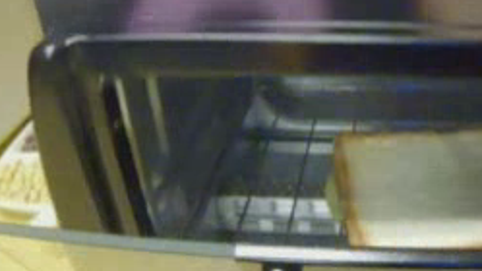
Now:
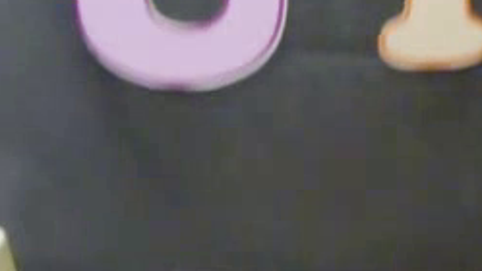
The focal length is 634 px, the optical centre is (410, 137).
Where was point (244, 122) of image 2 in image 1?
out of view
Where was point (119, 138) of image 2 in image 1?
out of view
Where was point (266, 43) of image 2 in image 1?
out of view
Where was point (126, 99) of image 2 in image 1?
out of view
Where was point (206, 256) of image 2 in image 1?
out of view
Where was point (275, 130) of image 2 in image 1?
out of view
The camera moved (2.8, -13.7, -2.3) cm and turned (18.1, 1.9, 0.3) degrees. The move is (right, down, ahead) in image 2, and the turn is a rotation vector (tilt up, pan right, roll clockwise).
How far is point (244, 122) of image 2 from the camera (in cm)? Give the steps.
Same point in image 1: out of view, so can't triangulate
Estimated depth ≈ 67.3 cm
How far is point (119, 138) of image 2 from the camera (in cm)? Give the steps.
Same point in image 1: out of view, so can't triangulate
Estimated depth ≈ 67.1 cm
